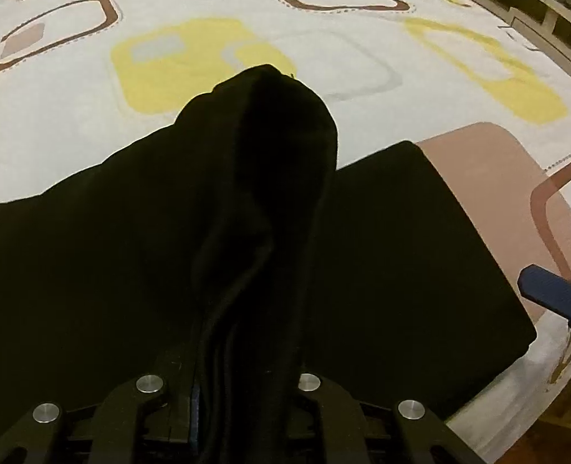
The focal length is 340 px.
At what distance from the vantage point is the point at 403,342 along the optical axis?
0.163 m

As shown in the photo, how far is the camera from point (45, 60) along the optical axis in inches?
13.35

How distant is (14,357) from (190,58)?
1.083 feet

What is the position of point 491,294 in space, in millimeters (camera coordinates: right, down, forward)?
(134, 39, 187)

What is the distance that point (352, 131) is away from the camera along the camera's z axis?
10.73 inches

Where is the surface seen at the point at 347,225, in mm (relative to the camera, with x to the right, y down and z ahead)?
(36, -4, 196)

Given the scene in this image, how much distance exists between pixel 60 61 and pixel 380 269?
0.444m

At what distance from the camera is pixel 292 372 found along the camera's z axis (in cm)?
8.6

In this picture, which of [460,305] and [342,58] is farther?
[342,58]

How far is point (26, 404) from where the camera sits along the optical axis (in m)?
0.102

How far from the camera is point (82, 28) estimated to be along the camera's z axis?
0.394 m

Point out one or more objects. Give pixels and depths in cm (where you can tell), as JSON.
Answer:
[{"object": "black pants", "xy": [91, 294], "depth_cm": 13.1}, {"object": "dark hump", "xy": [264, 139]}, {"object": "bed", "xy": [203, 44], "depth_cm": 34.6}]

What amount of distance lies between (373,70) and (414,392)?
0.313 meters

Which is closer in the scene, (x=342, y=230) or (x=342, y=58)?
(x=342, y=230)

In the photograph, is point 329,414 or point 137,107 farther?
point 137,107

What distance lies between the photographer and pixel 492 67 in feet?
1.261

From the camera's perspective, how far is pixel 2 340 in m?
0.116

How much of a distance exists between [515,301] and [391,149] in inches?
5.48
